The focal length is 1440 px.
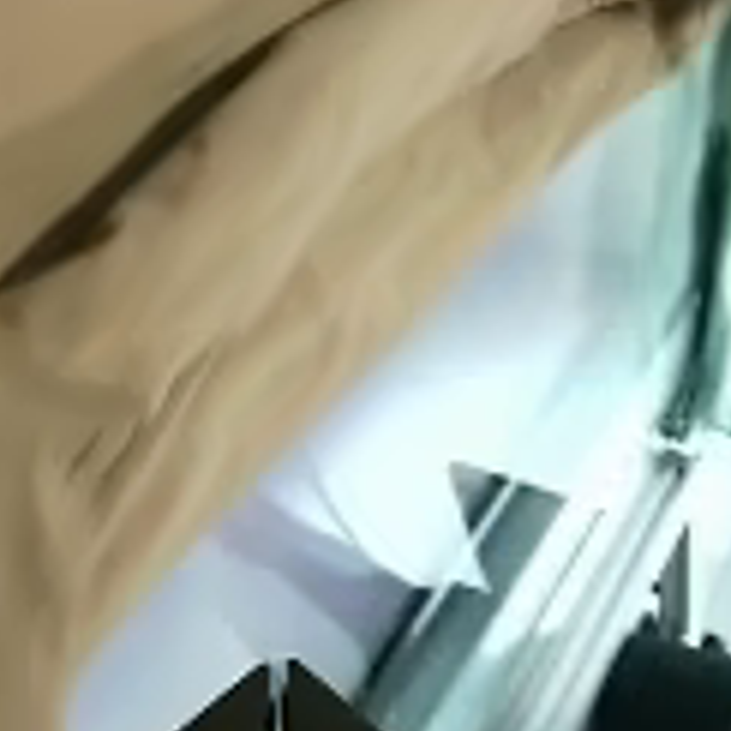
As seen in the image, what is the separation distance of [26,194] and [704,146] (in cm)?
57.4

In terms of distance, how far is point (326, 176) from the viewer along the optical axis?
1.198 feet

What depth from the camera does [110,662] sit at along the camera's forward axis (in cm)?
38.9

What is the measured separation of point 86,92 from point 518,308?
0.337 metres

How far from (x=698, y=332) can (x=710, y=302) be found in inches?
0.73

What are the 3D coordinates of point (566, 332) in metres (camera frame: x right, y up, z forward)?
(0.091, 0.015, 0.670)

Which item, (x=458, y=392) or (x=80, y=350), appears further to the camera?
(x=458, y=392)

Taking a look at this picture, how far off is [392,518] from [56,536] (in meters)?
0.251

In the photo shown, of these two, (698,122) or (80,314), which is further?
(698,122)

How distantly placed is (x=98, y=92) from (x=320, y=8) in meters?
0.086

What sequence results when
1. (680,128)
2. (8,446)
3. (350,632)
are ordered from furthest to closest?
(680,128) → (350,632) → (8,446)

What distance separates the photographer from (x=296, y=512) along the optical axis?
0.471 meters

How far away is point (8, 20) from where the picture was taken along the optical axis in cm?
27.7

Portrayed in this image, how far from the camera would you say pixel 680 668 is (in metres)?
0.716

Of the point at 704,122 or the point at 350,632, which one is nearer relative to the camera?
the point at 350,632

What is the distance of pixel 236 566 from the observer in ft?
1.456

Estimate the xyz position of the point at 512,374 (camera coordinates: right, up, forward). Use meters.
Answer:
(0.062, -0.004, 0.621)

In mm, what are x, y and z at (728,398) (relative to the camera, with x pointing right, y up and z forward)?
(206, -19, 838)

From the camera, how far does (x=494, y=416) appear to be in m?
0.612

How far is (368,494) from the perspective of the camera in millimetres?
515

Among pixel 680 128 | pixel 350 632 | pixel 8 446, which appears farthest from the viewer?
pixel 680 128

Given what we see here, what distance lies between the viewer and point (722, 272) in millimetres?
827

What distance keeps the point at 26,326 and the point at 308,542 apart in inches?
8.43
